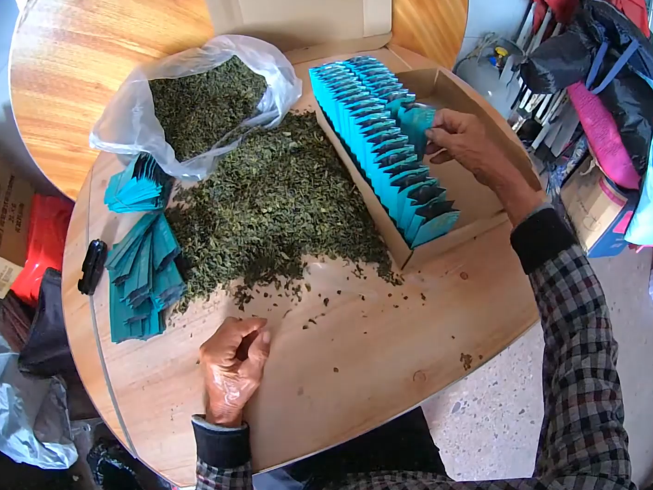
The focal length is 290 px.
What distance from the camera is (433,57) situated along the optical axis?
776 mm

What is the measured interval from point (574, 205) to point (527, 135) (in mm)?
641

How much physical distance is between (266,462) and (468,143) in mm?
525

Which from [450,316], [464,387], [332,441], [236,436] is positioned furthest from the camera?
[464,387]

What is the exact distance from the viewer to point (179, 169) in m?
0.395

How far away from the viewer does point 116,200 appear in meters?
0.411

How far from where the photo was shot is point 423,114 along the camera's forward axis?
35.1cm

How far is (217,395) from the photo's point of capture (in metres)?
0.297

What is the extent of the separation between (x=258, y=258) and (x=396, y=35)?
0.770 metres

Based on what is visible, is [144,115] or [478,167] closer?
[478,167]

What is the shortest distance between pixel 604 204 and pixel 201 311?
117.6 cm

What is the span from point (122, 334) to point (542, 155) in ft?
6.421

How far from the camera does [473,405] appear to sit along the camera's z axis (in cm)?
93.7

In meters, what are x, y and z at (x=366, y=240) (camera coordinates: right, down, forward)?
(0.057, -0.007, 0.407)

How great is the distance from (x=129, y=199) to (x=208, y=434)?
1.335ft

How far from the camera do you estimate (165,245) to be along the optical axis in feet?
1.323

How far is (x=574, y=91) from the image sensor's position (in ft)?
1.749

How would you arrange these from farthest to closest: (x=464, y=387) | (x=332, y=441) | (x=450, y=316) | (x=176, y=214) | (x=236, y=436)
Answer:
(x=464, y=387)
(x=176, y=214)
(x=450, y=316)
(x=332, y=441)
(x=236, y=436)

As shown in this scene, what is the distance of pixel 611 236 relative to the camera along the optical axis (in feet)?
2.101

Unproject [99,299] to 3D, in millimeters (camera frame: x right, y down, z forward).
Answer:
(-448, 96, 421)

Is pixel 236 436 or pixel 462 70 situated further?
pixel 462 70

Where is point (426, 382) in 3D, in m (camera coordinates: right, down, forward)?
(0.137, 0.191, 0.345)

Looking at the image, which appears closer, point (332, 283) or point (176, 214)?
point (332, 283)
